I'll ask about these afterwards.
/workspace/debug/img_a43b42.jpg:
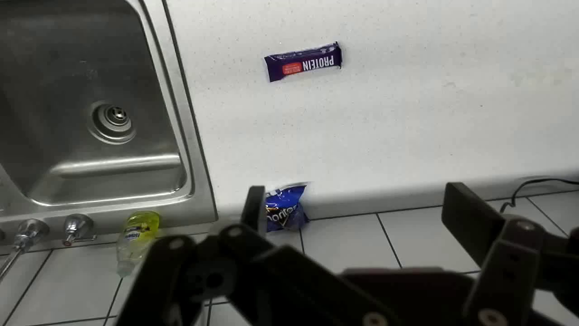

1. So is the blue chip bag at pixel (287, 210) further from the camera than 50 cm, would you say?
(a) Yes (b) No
a
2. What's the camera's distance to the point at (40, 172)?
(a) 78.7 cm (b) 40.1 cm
a
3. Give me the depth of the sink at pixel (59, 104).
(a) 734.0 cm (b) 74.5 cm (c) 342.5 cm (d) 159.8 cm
b
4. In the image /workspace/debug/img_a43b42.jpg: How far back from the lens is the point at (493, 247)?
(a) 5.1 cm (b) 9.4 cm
b
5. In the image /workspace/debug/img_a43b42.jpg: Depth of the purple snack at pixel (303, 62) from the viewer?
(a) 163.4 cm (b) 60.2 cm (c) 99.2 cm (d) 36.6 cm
b
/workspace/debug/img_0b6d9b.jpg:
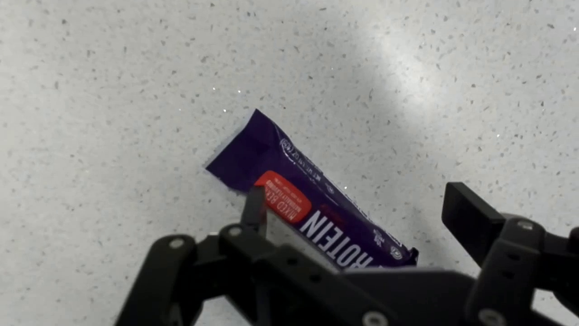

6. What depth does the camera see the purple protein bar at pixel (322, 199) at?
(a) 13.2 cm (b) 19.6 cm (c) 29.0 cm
b
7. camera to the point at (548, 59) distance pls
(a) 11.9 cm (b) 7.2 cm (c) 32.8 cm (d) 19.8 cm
d
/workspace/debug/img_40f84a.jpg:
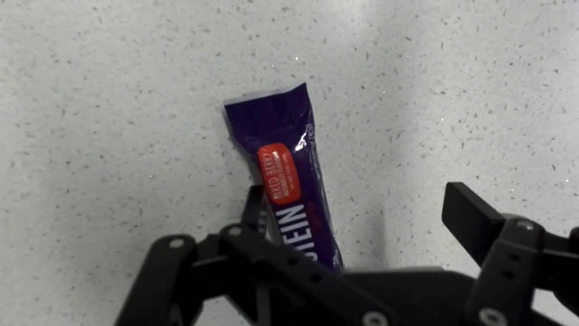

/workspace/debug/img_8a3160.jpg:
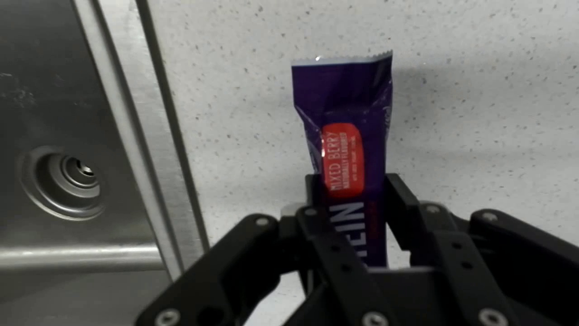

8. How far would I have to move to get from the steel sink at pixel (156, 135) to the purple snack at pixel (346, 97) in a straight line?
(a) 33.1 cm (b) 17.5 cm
b
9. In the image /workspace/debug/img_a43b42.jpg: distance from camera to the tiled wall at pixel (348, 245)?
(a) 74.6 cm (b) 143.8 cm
a
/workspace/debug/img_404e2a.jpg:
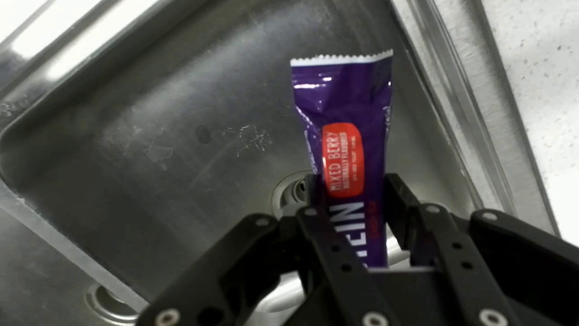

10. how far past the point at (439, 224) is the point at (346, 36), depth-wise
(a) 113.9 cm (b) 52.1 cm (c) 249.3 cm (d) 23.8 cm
d
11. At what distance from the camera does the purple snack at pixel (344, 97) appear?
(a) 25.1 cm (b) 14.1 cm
b
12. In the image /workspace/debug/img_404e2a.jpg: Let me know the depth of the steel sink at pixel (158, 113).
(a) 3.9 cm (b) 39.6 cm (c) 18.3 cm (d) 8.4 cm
b
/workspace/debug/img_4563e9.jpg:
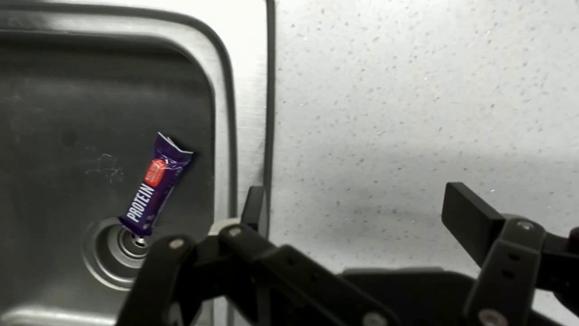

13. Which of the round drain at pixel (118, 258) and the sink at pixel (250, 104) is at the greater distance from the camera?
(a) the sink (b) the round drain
b
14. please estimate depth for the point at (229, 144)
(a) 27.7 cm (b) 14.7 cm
a
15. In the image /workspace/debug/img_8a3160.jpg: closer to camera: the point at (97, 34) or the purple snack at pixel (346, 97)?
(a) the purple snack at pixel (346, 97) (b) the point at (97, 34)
a
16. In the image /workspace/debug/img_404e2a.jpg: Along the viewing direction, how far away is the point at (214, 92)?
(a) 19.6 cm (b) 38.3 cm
b
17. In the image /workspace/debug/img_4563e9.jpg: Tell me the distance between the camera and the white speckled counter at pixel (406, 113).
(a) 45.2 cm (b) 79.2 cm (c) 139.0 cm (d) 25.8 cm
d
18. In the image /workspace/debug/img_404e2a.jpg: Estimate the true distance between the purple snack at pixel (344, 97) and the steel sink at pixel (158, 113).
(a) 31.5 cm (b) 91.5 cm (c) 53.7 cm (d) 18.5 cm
a
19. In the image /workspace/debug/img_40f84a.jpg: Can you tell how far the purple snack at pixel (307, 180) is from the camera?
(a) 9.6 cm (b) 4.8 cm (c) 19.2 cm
c
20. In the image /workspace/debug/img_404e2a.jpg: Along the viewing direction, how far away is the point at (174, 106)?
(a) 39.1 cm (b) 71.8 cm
a
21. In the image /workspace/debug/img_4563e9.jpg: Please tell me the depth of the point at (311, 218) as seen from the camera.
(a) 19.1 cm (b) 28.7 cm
b
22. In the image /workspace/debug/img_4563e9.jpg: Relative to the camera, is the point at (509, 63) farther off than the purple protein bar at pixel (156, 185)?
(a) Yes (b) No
b
